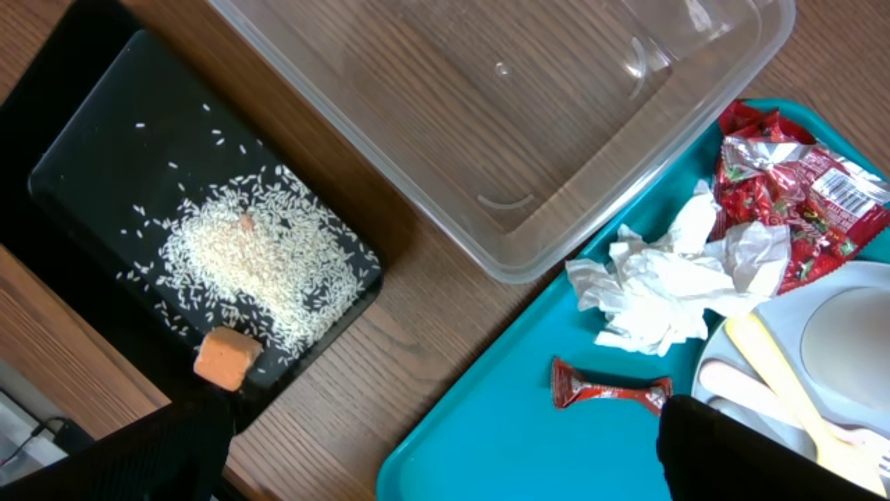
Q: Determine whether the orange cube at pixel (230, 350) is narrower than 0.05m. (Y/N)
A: Y.
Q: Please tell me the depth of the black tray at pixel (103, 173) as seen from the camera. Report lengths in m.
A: Roughly 0.340m.
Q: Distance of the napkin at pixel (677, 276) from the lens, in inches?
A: Close to 10.5in.
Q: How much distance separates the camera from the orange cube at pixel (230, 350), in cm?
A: Maybe 32.9cm.
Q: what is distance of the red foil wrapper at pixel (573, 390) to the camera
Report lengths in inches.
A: That's 12.0in.
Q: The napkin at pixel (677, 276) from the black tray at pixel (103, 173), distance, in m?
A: Around 0.411m, point to point.
